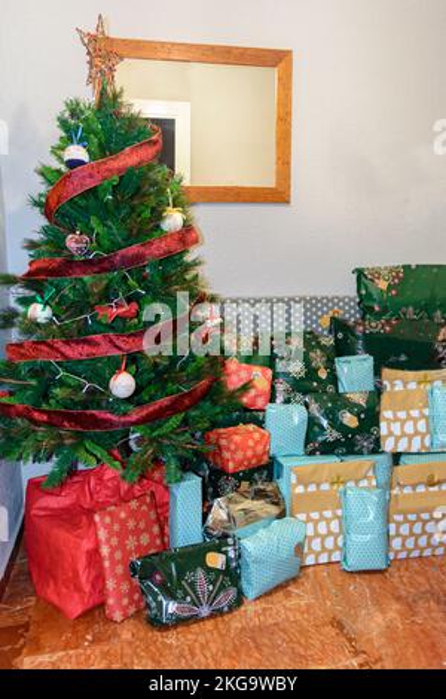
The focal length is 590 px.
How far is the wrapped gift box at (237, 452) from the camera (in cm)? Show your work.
Edge pixels: (205, 443), (270, 443)
Physical span ~ 21.5 cm
Span in the image = 270 - 205 = 65 px
Distance = focal length * physical span / span in the image = 590 * 21.5 / 65 = 195.2 cm
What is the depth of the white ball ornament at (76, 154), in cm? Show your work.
Edge pixels: (63, 156), (89, 156)
Physical span ~ 7.0 cm
Span in the image = 89 - 63 = 26 px
Distance = focal length * physical span / span in the image = 590 * 7.0 / 26 = 158.8 cm
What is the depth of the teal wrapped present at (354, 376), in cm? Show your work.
Edge pixels: (335, 373), (374, 374)
Physical span ~ 13.9 cm
Span in the image = sqrt((374 - 335)**2 + (374 - 373)**2) = 39 px
Distance = focal length * physical span / span in the image = 590 * 13.9 / 39 = 210.3 cm
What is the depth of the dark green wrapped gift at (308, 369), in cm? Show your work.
Edge pixels: (306, 331), (306, 406)
Physical span ~ 27.3 cm
Span in the image = 406 - 331 = 75 px
Distance = focal length * physical span / span in the image = 590 * 27.3 / 75 = 214.8 cm
